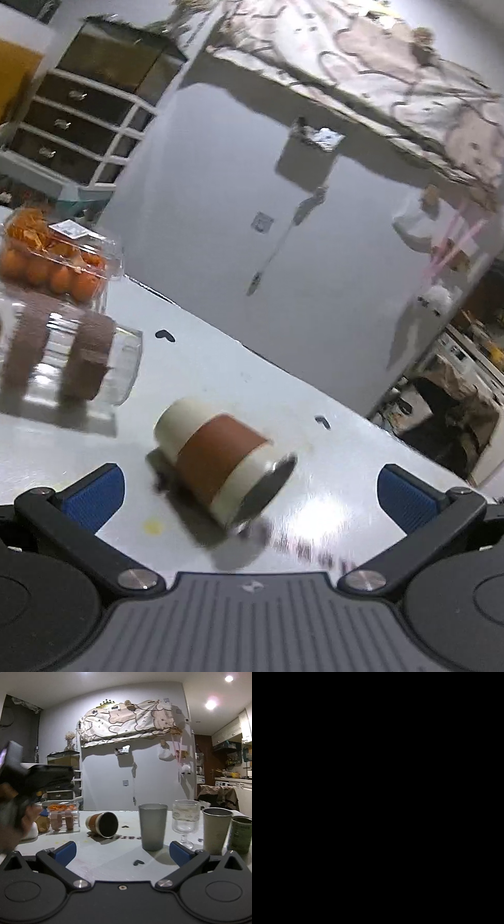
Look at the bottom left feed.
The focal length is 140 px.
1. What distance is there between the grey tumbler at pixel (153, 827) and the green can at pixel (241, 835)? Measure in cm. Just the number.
23.0
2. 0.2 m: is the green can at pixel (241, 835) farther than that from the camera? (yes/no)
yes
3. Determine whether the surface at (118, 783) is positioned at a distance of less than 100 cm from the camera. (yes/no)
no
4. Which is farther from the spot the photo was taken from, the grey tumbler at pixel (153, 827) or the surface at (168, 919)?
grey tumbler at pixel (153, 827)
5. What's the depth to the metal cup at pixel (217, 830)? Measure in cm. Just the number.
27.5
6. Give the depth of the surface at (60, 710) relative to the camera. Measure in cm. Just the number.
141.0
